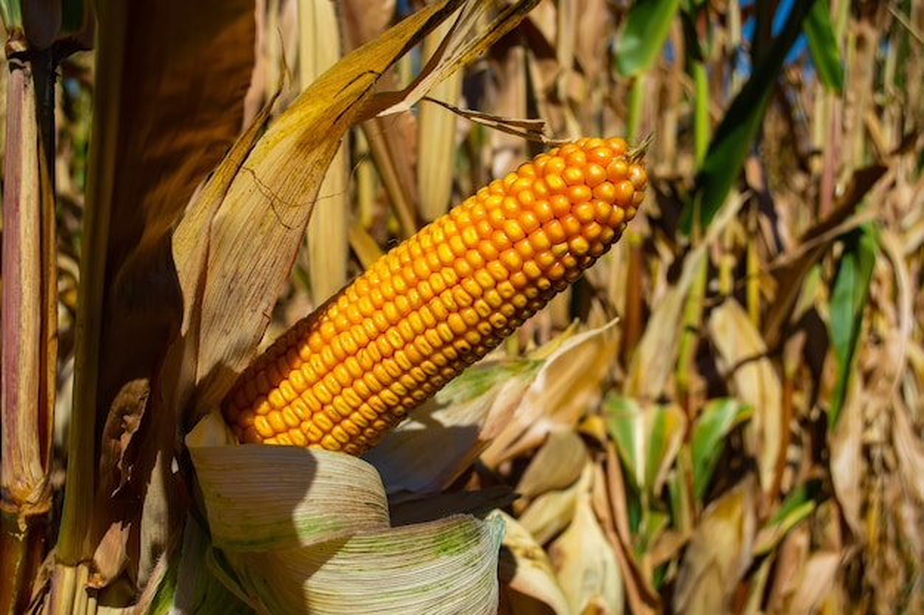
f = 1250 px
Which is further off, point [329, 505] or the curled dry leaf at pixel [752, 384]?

curled dry leaf at pixel [752, 384]

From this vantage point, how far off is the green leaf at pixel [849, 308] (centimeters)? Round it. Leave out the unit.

110

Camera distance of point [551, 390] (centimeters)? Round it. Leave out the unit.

92

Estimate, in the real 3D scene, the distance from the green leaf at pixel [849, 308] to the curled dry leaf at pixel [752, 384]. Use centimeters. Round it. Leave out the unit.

11

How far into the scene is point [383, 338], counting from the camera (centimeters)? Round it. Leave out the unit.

68

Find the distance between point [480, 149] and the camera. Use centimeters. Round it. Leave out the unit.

108

